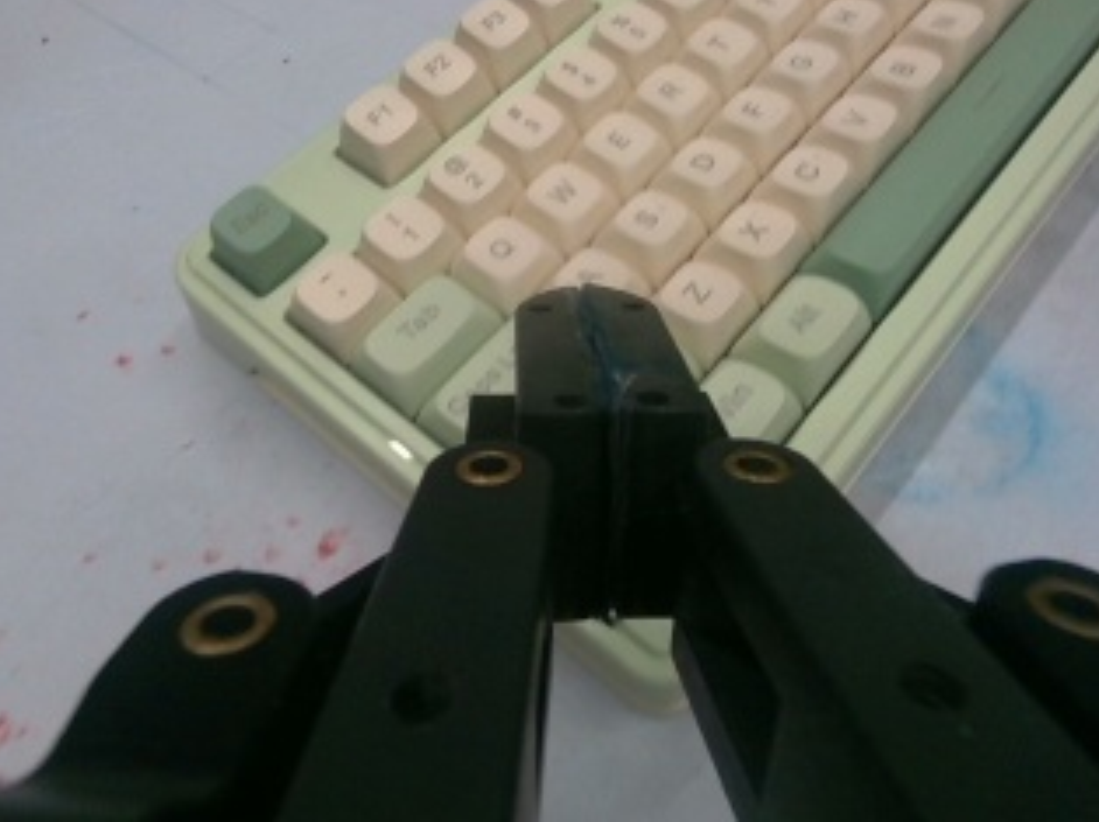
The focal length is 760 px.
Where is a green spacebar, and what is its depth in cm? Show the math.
Location: (876, 250)
Endpoints: (941, 102), (1007, 155)
Apparent size = √((1007 − 941)² + (155 − 102)²) = 85 px
True size ≈ 1.7 cm
Distance from the camera = focal length × true size / apparent size = 760 × 1.7 / 85 = 15.2 cm
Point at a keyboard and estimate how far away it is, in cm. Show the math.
Location: (782, 155)
Endpoints: (194, 239), (1023, 239)
Apparent size = 1023 − 194 = 829 px
True size ≈ 17.6 cm
Distance from the camera = focal length × true size / apparent size = 760 × 17.6 / 829 = 16.1 cm
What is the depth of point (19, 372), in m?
0.20
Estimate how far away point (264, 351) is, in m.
0.16
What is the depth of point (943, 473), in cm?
15.0
